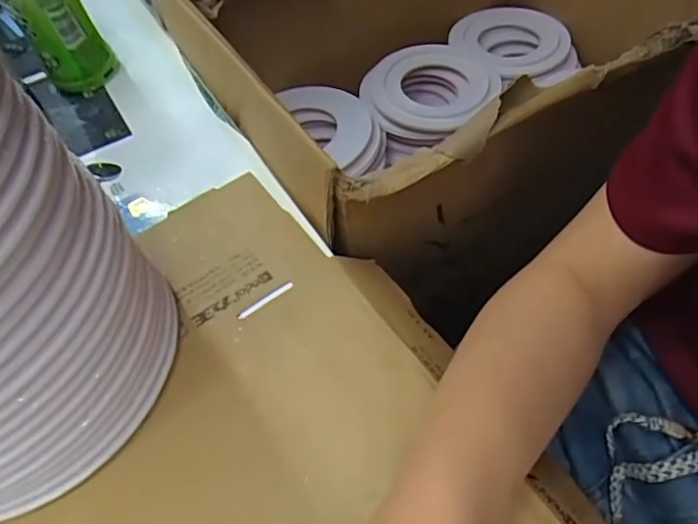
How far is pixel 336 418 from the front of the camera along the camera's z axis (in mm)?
349

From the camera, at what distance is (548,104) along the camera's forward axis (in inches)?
16.26

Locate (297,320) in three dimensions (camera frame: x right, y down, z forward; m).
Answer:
(-0.035, 0.041, 0.392)

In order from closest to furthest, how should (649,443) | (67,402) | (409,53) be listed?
(67,402)
(649,443)
(409,53)

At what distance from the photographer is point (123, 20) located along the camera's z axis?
0.628 meters

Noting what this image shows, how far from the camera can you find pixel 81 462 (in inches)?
13.14

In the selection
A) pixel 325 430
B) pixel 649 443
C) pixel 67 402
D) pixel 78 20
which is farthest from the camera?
pixel 78 20

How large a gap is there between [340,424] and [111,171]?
0.304m

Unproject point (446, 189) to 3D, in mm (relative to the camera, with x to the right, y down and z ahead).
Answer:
(81, -59, 432)

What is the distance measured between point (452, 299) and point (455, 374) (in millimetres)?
295

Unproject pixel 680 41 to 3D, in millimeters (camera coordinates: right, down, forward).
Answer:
(291, -193, 438)

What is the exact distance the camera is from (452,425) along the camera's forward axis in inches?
10.43

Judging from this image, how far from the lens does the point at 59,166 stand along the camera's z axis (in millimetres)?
277

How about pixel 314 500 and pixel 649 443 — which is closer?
pixel 314 500

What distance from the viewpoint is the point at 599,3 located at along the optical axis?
0.860m

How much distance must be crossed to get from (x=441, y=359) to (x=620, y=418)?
14.7cm

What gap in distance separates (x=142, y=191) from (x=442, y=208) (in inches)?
10.03

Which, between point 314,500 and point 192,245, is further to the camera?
point 192,245

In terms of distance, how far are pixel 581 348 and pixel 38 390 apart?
0.960 feet

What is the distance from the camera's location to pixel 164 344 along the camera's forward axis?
36.8 centimetres

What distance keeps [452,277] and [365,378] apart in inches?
9.32

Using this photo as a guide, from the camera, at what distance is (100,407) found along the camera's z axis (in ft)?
1.063
